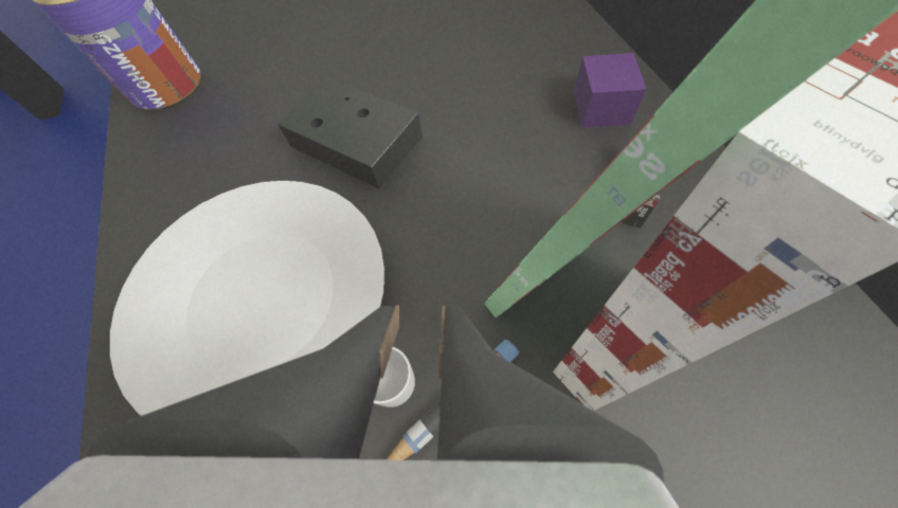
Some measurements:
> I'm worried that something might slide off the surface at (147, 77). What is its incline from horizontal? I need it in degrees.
roughly 90°
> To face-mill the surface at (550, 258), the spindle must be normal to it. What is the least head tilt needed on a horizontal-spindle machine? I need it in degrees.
roughly 0°
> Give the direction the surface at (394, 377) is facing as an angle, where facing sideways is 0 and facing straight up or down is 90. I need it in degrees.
roughly 90°
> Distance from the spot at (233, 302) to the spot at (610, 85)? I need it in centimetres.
roughly 33.4 centimetres
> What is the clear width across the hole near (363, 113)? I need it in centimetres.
roughly 1.1 centimetres
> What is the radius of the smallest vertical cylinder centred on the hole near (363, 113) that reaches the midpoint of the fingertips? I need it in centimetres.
roughly 22.9 centimetres
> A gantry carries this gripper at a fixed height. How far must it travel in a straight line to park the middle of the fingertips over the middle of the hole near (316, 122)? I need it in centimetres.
roughly 23.6 centimetres
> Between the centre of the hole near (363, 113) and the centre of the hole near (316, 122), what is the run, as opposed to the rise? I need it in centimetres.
roughly 4.0 centimetres
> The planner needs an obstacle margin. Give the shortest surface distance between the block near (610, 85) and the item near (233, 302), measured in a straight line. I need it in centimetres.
roughly 20.3 centimetres
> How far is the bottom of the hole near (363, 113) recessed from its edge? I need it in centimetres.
roughly 0.6 centimetres
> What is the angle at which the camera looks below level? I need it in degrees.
roughly 62°
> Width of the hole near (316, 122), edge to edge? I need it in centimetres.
roughly 1.1 centimetres
